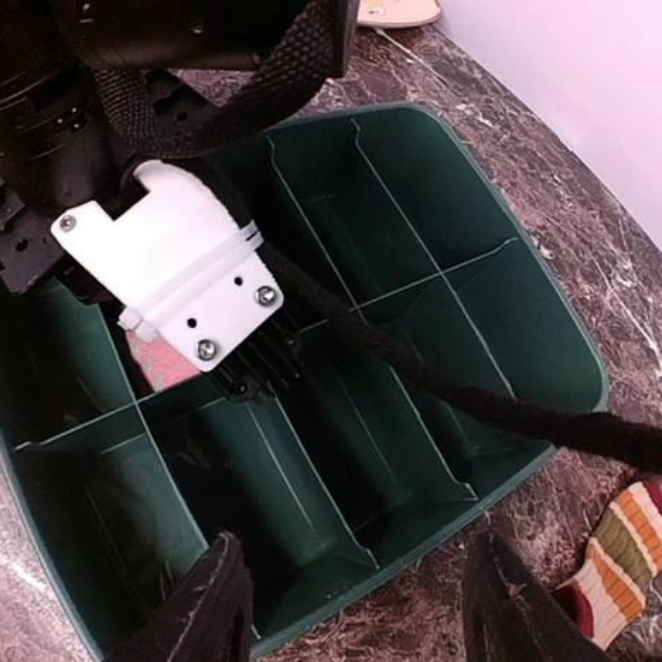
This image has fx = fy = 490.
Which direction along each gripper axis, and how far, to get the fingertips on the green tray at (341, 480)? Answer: Left by 0.9 centimetres, down by 10.8 centimetres, forward by 15.4 centimetres.
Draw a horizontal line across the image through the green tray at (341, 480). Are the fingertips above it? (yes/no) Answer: No.
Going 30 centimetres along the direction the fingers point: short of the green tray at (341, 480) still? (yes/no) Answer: No.
